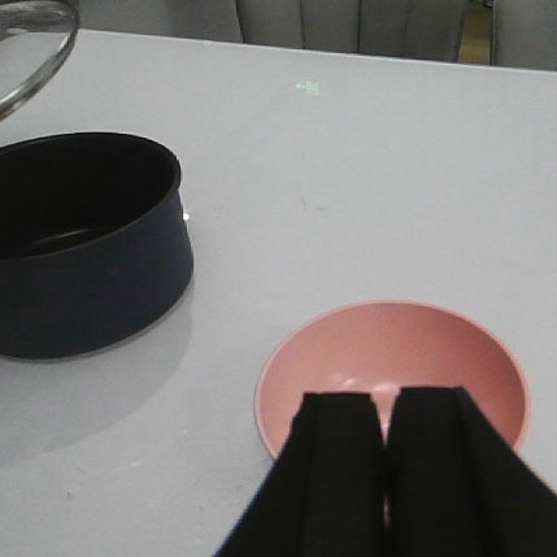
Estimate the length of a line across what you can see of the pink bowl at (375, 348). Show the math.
True size ≈ 13.2 cm
Edge pixels: (259, 381), (521, 371)
Size in the image = √((521 - 259)² + (381 - 371)²) = 262 px
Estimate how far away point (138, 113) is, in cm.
73.3
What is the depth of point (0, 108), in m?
0.35
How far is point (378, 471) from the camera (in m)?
0.09
